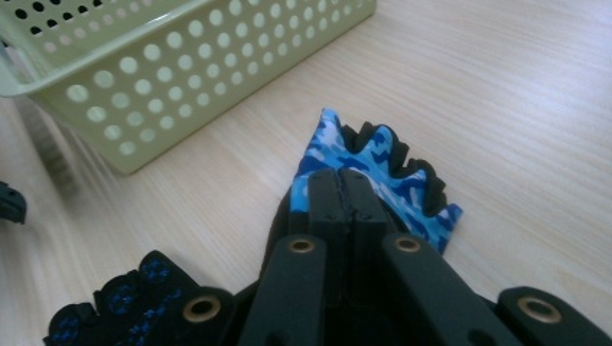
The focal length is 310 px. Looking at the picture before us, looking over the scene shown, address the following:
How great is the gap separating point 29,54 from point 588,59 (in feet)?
1.45

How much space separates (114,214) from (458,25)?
1.016 feet

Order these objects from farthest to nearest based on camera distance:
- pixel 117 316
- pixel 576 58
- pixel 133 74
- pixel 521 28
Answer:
pixel 521 28
pixel 576 58
pixel 133 74
pixel 117 316

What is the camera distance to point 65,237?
0.644ft

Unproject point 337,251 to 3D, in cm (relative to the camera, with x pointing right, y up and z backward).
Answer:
(0.8, -1.9, -7.7)

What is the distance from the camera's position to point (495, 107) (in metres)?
0.21

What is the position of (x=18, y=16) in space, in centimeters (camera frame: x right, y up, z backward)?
(-25.3, 13.8, -27.6)

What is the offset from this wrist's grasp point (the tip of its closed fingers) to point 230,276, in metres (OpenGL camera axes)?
(-0.049, -0.049, -0.057)

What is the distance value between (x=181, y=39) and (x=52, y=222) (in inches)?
5.76

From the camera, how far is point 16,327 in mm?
167

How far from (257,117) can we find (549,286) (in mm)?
200

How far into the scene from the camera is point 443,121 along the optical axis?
21.2 centimetres

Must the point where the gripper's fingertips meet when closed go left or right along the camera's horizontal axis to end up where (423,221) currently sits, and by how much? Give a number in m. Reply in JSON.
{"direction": "right", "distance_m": 0.052}

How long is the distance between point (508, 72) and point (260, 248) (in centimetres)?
21.9

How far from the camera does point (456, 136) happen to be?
0.20m

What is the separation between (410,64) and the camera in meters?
0.25

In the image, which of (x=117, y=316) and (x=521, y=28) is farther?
(x=521, y=28)

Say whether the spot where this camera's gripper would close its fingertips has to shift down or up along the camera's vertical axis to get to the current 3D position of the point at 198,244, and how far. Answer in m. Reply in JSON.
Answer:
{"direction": "down", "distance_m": 0.035}

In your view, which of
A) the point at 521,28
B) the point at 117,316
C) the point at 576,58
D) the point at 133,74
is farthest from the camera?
the point at 521,28

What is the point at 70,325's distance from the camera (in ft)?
0.50

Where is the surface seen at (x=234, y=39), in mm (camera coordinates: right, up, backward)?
(-47, 89, -209)

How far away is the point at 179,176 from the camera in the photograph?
213mm

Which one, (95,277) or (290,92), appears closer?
(95,277)

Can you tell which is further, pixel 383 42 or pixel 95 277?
pixel 383 42

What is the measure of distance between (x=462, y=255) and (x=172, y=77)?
19.6 centimetres

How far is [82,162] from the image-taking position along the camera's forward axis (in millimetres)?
233

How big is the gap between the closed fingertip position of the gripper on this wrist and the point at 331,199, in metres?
0.03
